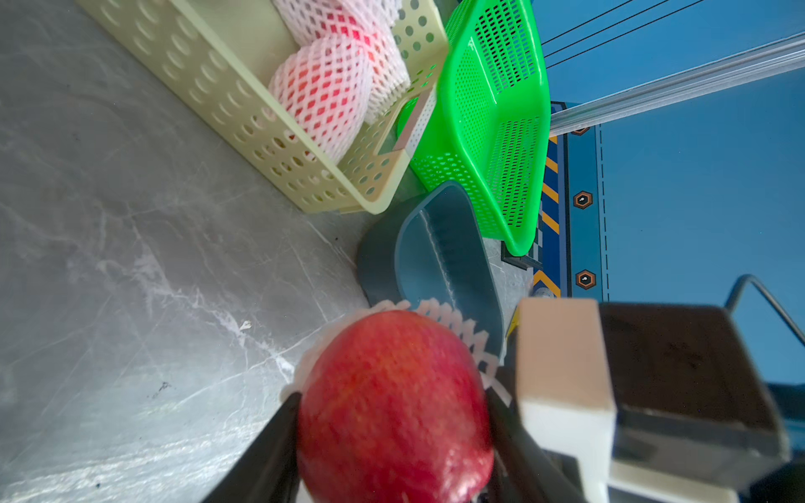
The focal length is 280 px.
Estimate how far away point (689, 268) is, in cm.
59.9
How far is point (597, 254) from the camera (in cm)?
70.5
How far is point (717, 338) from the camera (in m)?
0.067
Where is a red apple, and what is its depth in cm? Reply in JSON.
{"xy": [392, 439], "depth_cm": 7.0}
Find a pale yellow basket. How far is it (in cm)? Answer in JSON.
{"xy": [214, 47], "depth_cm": 12.2}
